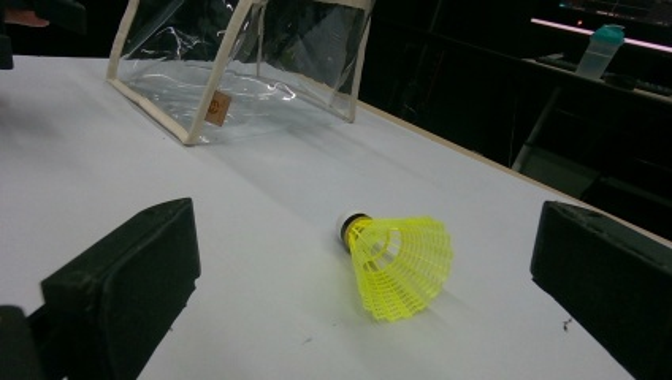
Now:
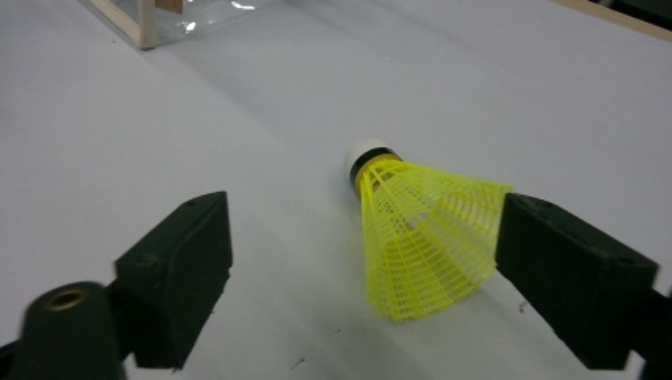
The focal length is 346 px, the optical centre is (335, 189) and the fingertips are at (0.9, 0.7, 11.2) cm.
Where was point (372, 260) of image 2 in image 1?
[358, 280]
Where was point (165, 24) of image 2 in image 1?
[205, 132]
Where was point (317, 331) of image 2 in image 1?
[319, 324]
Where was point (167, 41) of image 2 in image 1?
[203, 143]
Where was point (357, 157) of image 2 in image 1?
[344, 221]
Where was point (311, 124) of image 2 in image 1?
[309, 205]
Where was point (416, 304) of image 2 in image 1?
[387, 314]
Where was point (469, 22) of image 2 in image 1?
[416, 161]
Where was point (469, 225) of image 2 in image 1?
[420, 263]
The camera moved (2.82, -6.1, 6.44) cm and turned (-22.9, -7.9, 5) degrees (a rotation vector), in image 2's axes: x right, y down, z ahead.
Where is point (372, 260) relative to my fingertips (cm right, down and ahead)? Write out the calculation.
In image 1: (358, 280)
Lens distortion: small
Without the rotation = (358, 280) rotated by (22.9, 7.9, -5) degrees = (408, 135)
Shift in y = 135 - 260 = -125 px
Pixels from centre = 135 - 189 = -54 px
Depth = (focal length * move down - pixels from centre * move ahead) / shift = (346 * (-6.1) - (-54) * 6.44) / (-125) = (-2110.6 - (-347.76)) / (-125) = -1762.84 / (-125) = 14.1 cm
Right of the camera = (x - centre x) * depth / focal length = (372 - 335) * 14.1 / 346 = 1.5 cm
Down from the camera = (y - centre y) * depth / focal length = (260 - 189) * 14.1 / 346 = 2.9 cm
Offset = (right, down, depth) - fingertips = (1.5, 2.9, 14.1) - (0.9, 0.7, 11.2) = (0.6, 2.2, 2.9) cm
Would the fingertips close on that exact spot? no
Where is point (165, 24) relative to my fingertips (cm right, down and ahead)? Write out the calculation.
In image 1: (205, 132)
Lens distortion: small
Without the rotation = (205, 132) rotated by (22.9, 7.9, -5) degrees = (231, -11)
Shift in x = 231 - 165 = 66 px
Pixels from centre = 231 - 335 = -104 px
Depth = (focal length * move right - pixels from centre * move ahead) / shift = (346 * 2.82 - (-104) * 6.44) / 66 = (975.72 - (-669.76)) / 66 = 1645.48 / 66 = 24.9 cm
Right of the camera ~ -12.4 cm
Down from the camera ~ -12.1 cm
Offset = (right, down, depth) - fingertips = (-12.4, -12.1, 24.9) - (0.9, 0.7, 11.2) = (-13.3, -12.8, 13.7) cm
Would the fingertips close on that exact spot? no
